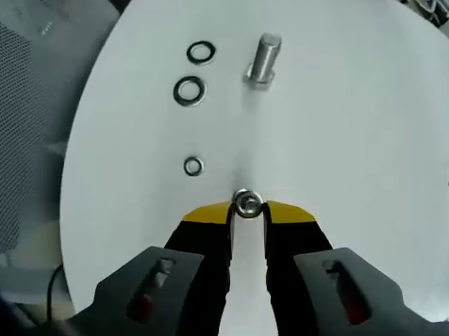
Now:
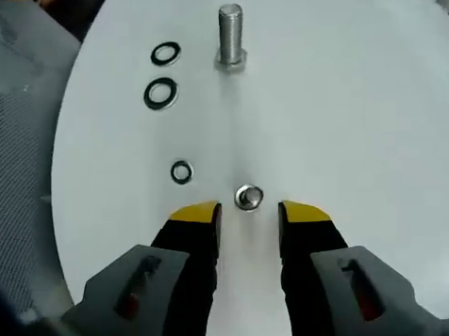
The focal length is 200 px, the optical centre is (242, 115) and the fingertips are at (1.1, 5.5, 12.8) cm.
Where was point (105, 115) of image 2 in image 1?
[132, 98]
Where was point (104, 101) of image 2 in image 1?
[133, 84]
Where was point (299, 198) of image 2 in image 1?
[285, 200]
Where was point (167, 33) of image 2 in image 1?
[205, 31]
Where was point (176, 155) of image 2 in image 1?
[191, 150]
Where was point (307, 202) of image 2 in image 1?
[293, 204]
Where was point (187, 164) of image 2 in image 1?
[199, 160]
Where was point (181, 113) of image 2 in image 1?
[205, 113]
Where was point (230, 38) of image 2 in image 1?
[264, 62]
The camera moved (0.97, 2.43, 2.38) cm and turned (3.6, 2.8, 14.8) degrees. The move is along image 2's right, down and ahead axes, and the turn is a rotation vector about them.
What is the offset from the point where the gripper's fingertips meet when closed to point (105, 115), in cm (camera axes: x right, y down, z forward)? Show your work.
Same point in image 1: (132, 98)
Lens distortion: large, but it has little effect on this depth
Without the rotation = (132, 98) rotated by (-3.6, -2.8, -14.8) degrees = (120, 141)
Parallax in y = 141 - 115 = 26 px
Pixels from centre = 141 - 115 = 26 px
Depth = (focal length · move down - pixels from centre · move ahead) / parallax = (200 · 2.43 - 26 · 2.38) / 26 = (486 - 61.88) / 26 = 424.12 / 26 = 16.3 cm
Right of the camera ≈ -13.5 cm
Down from the camera ≈ 0.0 cm
From the fingertips = (right, down, depth) - fingertips = (-13.5, 0.0, 16.3) - (1.1, 5.5, 12.8) = (-14.6, -5.5, 3.5) cm
Would the fingertips close on that exact spot? no
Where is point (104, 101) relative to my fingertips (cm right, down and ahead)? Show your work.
Same point in image 1: (133, 84)
Lens distortion: too large to triangulate
Depth by eye ≈ 17.7 cm
Right of the camera ≈ -14.9 cm
Down from the camera ≈ -1.5 cm
From the fingertips = (right, down, depth) - fingertips = (-14.9, -1.5, 17.7) - (1.1, 5.5, 12.8) = (-16.0, -7.0, 4.9) cm
Would the fingertips close on that exact spot? no
